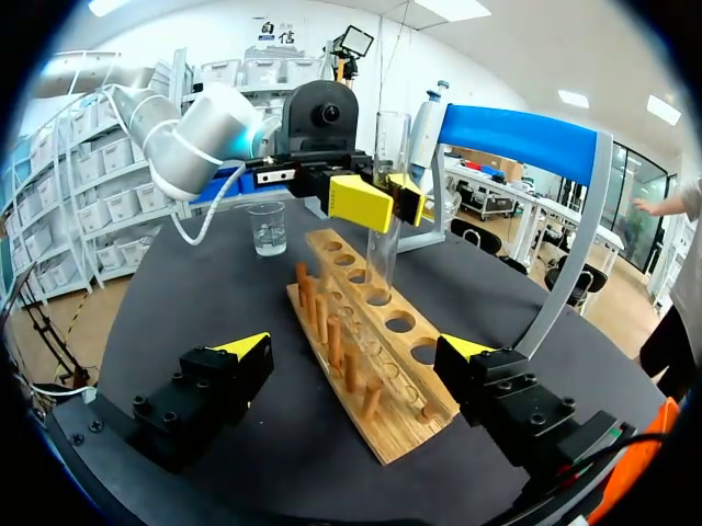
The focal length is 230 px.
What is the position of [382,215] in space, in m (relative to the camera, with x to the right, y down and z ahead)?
(0.014, -0.022, 0.124)

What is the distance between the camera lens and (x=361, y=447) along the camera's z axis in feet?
0.454

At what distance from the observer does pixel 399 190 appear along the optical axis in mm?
136

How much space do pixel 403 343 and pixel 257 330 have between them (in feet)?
0.595

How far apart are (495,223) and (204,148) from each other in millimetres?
3506

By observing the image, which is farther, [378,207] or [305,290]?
[305,290]

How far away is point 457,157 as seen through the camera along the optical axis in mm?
2013

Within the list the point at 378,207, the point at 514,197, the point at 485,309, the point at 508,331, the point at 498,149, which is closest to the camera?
the point at 378,207

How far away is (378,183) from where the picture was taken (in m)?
0.136

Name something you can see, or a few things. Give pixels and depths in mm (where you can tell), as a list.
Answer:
- tube [386, 174]: 133 mm
- beaker [265, 228]
- rack [369, 351]: 211 mm

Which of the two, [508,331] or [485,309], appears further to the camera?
[485,309]

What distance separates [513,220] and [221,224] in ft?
12.958

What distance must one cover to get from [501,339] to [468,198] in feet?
10.559

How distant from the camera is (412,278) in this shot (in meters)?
0.349

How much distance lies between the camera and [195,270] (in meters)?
0.336

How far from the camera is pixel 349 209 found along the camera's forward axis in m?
0.135

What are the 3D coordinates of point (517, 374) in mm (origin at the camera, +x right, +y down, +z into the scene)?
(57, 42, 58)

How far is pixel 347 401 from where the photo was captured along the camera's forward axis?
16.5cm
